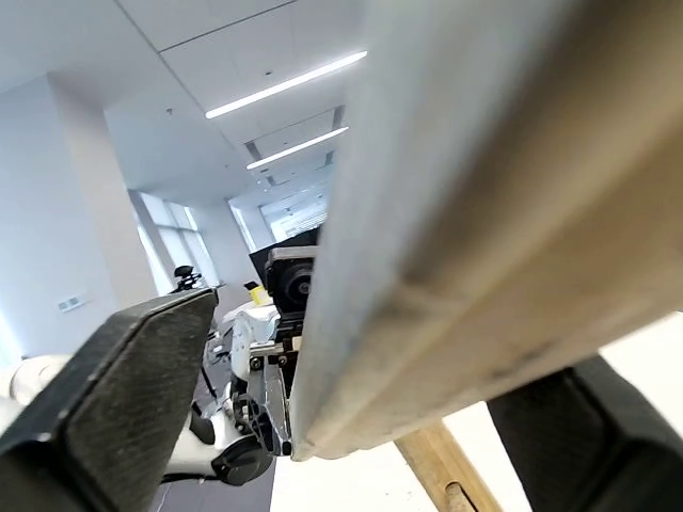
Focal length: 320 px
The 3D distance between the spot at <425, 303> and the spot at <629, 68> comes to 4 centimeters.
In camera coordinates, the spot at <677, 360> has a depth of 42 centimeters.
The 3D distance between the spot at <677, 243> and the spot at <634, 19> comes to 3 centimeters.
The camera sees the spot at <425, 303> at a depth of 5 centimeters.
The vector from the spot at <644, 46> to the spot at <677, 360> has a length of 58 centimeters.
